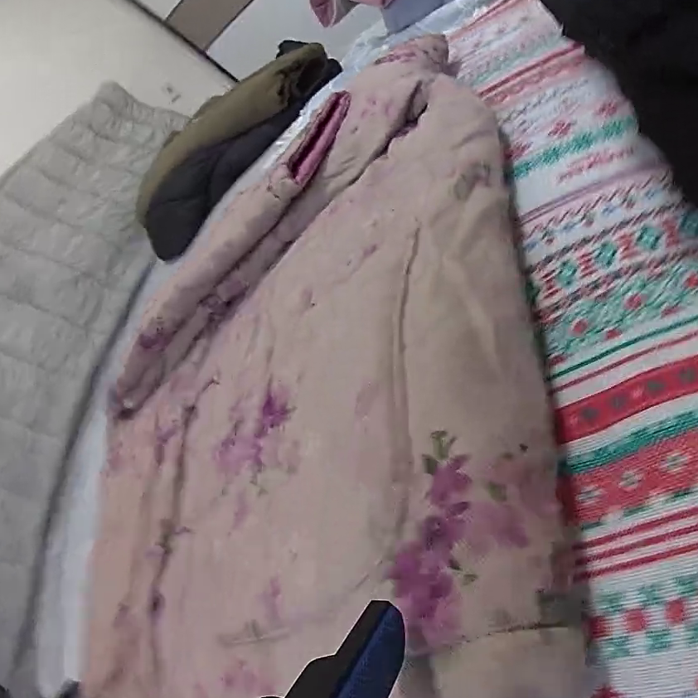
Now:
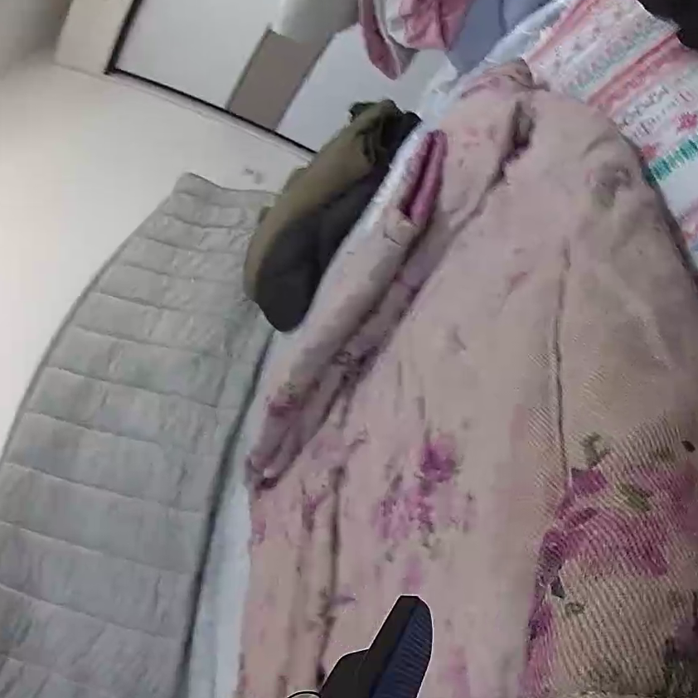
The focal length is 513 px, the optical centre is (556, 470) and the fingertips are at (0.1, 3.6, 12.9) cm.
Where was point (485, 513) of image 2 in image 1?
[307, 458]
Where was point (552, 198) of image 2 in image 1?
[417, 182]
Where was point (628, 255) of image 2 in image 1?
[473, 253]
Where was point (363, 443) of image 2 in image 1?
[215, 384]
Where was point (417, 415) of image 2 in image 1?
[264, 364]
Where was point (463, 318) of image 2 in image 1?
[317, 279]
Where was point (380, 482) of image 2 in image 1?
[224, 422]
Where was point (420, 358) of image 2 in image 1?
[276, 311]
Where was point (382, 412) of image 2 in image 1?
[235, 357]
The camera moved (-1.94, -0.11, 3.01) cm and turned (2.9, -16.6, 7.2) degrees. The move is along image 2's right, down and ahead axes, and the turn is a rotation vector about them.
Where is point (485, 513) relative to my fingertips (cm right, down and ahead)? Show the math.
Match in image 1: (307, 458)
Lens distortion: too large to triangulate
Depth by eye ≈ 21.0 cm
Right of the camera = (x − centre x) × depth / focal length = (485 − 556) × 21.0 / 513 = -2.9 cm
Down from the camera = (y − centre y) × depth / focal length = (513 − 470) × 21.0 / 513 = 1.8 cm
Offset = (right, down, depth) − fingertips = (-2.9, 1.8, 21.0) − (0.1, 3.6, 12.9) = (-3.0, -1.8, 8.1) cm
Between the fingers? no
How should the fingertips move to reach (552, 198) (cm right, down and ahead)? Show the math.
Match in image 1: (417, 182)
Lens distortion: too large to triangulate
Depth by eye ≈ 23.9 cm
Right of the camera ≈ -0.2 cm
Down from the camera ≈ -14.1 cm
Offset = (right, down, depth) − fingertips = (-0.2, -14.1, 23.9) − (0.1, 3.6, 12.9) = (-0.3, -17.7, 11.0) cm
Between the fingers? no
